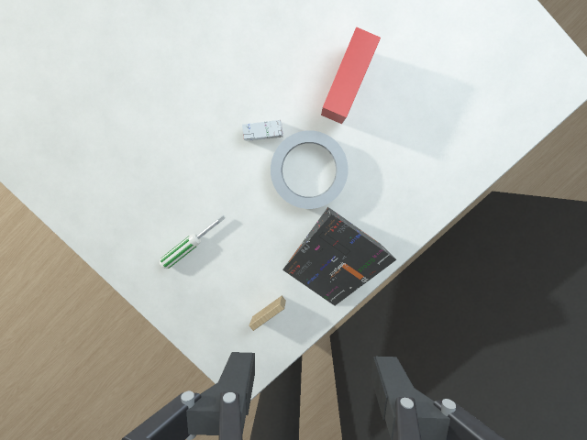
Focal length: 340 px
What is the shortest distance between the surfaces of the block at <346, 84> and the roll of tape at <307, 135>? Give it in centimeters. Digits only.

2.4

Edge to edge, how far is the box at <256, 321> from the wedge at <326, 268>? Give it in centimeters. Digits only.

3.3

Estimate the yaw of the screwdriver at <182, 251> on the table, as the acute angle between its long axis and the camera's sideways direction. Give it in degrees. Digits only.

38

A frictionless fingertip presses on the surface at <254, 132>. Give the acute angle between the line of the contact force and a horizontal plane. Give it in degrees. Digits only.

90

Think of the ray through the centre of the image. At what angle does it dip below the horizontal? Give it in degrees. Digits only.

81

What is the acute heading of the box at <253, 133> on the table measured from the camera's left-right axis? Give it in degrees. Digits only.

6

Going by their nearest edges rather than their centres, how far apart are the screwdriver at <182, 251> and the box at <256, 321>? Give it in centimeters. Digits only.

13.5

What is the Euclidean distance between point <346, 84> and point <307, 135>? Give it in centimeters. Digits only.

8.1

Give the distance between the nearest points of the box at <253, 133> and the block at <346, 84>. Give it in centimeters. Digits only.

5.6

